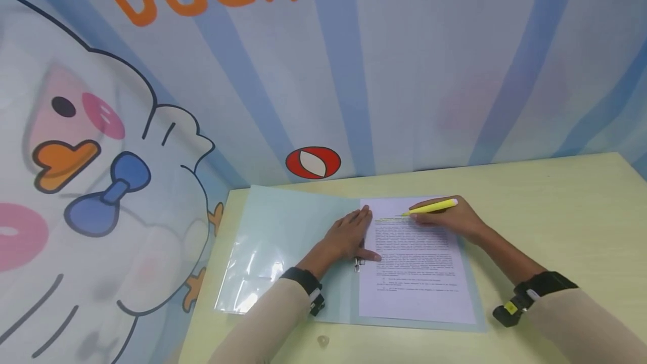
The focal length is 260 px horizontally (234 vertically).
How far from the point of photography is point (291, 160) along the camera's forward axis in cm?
66.0

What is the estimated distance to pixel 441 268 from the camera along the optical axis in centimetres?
53.8

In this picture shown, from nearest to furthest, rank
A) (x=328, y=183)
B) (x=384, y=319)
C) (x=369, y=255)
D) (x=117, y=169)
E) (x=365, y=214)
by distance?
1. (x=117, y=169)
2. (x=384, y=319)
3. (x=369, y=255)
4. (x=365, y=214)
5. (x=328, y=183)

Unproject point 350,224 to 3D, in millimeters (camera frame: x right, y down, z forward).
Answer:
(58, 105, 584)

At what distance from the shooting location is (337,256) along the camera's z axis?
1.600ft

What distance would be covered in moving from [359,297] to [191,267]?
372 mm

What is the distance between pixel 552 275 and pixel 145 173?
26.47 inches

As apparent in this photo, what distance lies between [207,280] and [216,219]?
171 millimetres

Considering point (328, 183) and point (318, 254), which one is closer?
point (318, 254)

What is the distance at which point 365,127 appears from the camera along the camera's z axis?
1.841 ft

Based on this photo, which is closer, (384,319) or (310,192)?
(384,319)

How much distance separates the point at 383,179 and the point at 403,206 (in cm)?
10.0

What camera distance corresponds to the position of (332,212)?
640 millimetres

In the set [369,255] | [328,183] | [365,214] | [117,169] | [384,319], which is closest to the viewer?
[117,169]

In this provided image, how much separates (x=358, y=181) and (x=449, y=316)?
384mm

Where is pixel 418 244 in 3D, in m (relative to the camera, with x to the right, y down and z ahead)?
(0.208, 0.152, 0.577)

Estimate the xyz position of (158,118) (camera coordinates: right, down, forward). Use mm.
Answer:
(-343, -145, 539)

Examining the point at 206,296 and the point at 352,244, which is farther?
the point at 206,296

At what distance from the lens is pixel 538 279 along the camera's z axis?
38.0 centimetres

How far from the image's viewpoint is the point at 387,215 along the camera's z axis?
25.07 inches

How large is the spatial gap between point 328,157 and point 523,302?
0.475 metres

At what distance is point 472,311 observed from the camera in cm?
47.7

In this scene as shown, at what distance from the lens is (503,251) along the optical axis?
430mm
